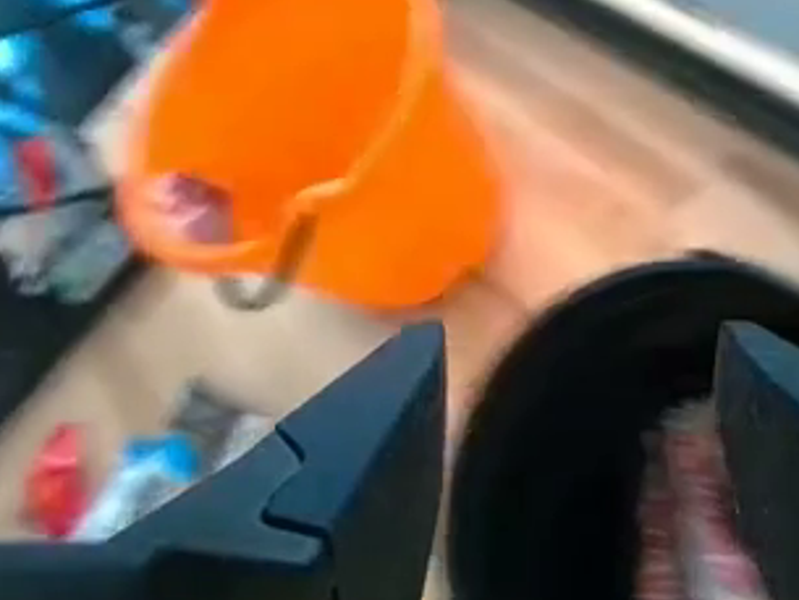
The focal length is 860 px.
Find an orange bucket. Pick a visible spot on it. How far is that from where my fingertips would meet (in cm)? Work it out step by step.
Where the fingertips would meet: at (605, 370), depth ≈ 10.9 cm
Orange bucket: at (302, 111), depth ≈ 46.3 cm
Ahead = object depth − fingertip depth = 46.3 − 10.9 = 35.4 cm
Right of the fingertips ≈ -13.0 cm
Down from the fingertips ≈ -8.0 cm
Total distance = √(ahead² + right² + down²) = √(35.4² + (-13.0)² + (-8.0)²) = 38.6 cm
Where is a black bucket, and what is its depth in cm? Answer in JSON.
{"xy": [611, 360], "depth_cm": 29.6}
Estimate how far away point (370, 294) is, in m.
0.410
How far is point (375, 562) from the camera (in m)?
0.072
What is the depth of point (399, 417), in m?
0.079
